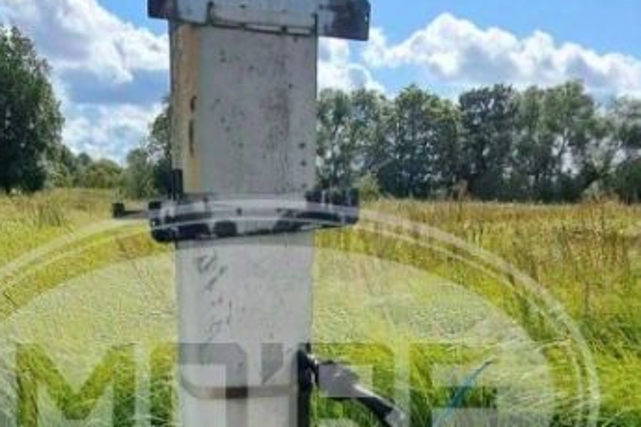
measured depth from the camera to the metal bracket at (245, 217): 91.7 centimeters.
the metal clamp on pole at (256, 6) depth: 91.4 centimeters.
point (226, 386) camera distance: 94.1 centimeters.
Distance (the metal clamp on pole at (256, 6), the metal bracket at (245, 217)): 26.0 centimeters.
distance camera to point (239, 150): 92.8 centimeters.
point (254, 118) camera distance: 92.9 centimeters.
